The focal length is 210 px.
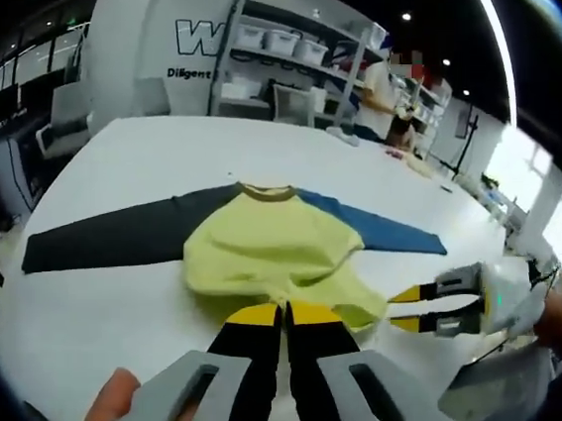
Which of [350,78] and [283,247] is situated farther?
[350,78]

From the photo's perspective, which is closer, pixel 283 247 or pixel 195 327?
pixel 195 327

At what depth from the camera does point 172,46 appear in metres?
1.546

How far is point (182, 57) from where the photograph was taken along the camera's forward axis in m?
1.693

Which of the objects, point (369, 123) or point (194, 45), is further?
point (194, 45)

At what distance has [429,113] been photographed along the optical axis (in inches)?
119.89

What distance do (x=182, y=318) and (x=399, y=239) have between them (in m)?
0.444

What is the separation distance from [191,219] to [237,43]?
195.0 centimetres

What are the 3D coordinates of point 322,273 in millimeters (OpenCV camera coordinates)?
(56, 85, 271)

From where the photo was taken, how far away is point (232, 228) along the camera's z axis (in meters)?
0.320

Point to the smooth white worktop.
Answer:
(101, 309)

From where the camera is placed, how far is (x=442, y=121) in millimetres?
3300

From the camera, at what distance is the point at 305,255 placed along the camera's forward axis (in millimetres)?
284

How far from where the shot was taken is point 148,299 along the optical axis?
19.4 cm

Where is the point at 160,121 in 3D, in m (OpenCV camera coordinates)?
(-0.498, -0.364, 0.706)

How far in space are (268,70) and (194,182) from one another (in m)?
2.451

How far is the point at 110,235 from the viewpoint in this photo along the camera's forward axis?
0.239 meters

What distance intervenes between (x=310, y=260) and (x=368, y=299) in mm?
97

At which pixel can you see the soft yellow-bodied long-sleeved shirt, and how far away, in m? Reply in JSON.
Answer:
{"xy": [264, 253], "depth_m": 0.289}

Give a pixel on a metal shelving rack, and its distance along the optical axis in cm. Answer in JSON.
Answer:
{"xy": [289, 55], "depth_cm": 166.4}

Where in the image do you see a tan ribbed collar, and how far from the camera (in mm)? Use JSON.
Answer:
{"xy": [269, 191], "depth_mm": 437}
